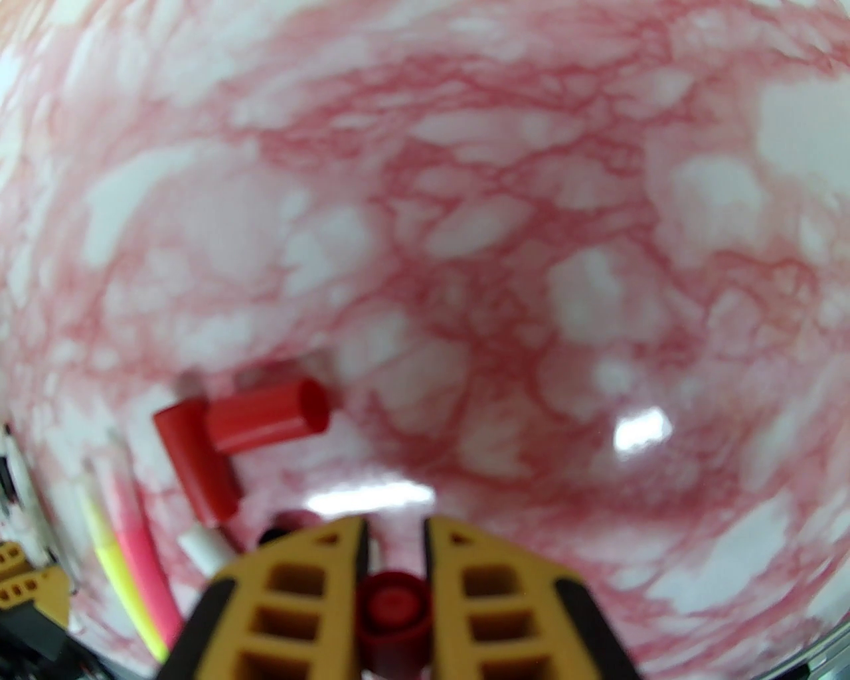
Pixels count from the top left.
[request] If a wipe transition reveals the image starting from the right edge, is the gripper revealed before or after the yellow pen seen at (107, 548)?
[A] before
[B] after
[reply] [A]
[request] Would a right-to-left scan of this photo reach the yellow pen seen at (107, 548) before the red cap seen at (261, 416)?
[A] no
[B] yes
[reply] [A]
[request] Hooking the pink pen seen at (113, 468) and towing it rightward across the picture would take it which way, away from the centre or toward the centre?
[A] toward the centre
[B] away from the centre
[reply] [A]
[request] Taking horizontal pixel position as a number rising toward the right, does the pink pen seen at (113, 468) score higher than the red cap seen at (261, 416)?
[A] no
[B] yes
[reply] [A]
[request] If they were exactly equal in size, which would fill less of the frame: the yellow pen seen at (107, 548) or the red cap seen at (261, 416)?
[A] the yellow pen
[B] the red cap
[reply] [A]
